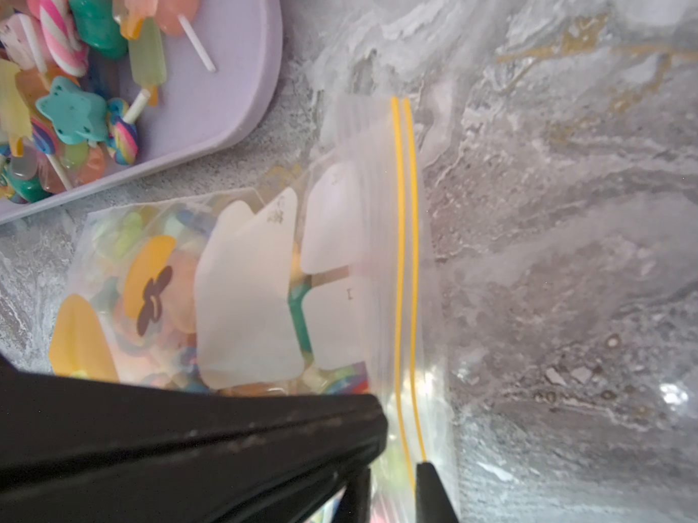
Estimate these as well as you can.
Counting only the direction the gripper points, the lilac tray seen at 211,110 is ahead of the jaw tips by 8.9 centimeters.
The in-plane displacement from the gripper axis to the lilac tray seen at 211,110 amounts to 7.2 centimeters to the left and 8.7 centimeters up.
